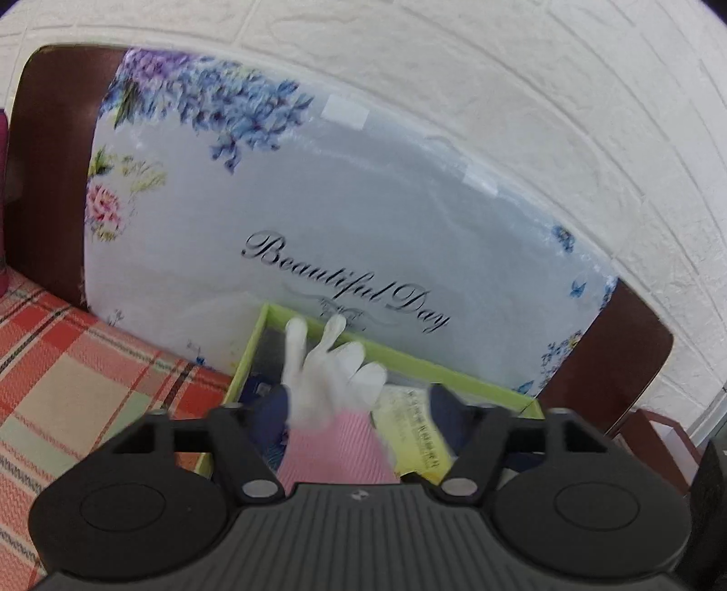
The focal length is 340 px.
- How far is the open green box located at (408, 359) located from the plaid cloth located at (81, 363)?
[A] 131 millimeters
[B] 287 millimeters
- [B] 287 millimeters
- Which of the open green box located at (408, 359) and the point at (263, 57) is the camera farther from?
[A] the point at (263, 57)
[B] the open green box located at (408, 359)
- [B] the open green box located at (408, 359)
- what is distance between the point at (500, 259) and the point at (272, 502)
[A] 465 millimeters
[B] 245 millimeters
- [B] 245 millimeters
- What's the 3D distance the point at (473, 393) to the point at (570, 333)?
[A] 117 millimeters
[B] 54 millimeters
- [A] 117 millimeters
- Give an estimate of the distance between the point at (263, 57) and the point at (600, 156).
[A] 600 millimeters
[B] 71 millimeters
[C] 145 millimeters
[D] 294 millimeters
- [D] 294 millimeters
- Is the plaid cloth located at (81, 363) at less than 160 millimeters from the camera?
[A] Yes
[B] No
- [B] No
